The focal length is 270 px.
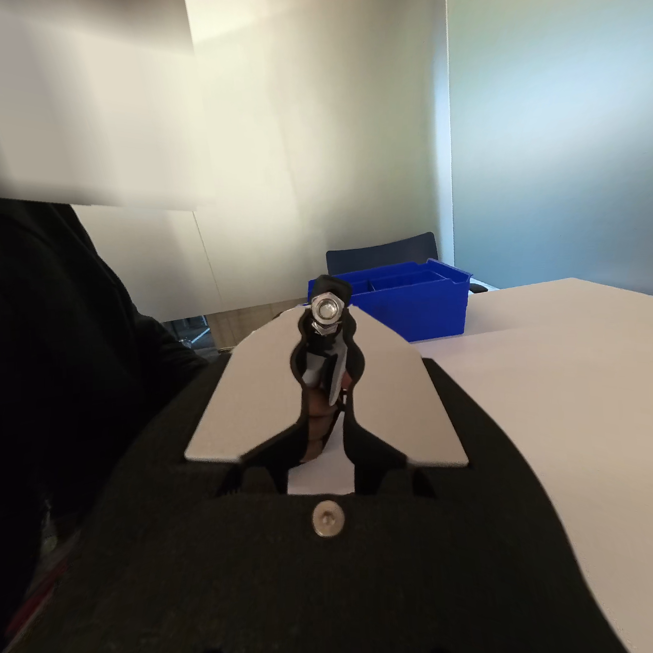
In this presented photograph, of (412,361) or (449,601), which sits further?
(412,361)

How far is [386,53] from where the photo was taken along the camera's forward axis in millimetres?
1059

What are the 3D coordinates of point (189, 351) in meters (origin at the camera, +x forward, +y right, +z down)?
(0.407, -0.204, 0.037)

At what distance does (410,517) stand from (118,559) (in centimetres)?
5.0

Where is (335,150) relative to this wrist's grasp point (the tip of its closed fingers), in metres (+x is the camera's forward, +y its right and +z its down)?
(1.031, 0.039, -0.744)

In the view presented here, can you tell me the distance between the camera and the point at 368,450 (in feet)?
0.228

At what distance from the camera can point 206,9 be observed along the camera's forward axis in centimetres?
102.9

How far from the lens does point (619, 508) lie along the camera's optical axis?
0.181 meters

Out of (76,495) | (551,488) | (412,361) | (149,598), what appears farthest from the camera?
(76,495)

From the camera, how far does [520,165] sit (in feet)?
2.405

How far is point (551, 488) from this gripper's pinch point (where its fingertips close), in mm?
218

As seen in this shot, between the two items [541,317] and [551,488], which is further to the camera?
[541,317]

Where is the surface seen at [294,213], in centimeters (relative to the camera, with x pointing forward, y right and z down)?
(125.9, -14.9, -52.0)

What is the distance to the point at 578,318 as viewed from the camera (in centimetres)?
43.3

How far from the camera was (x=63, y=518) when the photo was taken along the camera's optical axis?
0.721 feet

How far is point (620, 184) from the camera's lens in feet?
1.614

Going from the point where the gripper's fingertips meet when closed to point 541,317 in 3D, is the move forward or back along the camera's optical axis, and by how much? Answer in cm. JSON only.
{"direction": "forward", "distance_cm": 31.7}

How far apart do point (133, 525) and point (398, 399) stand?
63 mm

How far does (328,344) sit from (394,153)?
1.241m

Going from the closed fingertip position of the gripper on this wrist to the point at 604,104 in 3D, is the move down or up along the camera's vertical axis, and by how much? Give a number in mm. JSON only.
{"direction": "up", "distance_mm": 390}

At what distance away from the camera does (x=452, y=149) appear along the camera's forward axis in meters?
1.086

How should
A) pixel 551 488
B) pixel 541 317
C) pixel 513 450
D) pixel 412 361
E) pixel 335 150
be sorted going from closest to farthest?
pixel 513 450
pixel 412 361
pixel 551 488
pixel 541 317
pixel 335 150

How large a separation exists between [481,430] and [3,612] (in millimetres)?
313

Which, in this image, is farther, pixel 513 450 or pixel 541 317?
pixel 541 317

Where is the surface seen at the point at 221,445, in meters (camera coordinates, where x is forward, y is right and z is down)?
(0.064, -0.025, 0.028)

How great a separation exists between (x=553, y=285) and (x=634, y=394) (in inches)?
15.75

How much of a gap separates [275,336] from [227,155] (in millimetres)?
1379
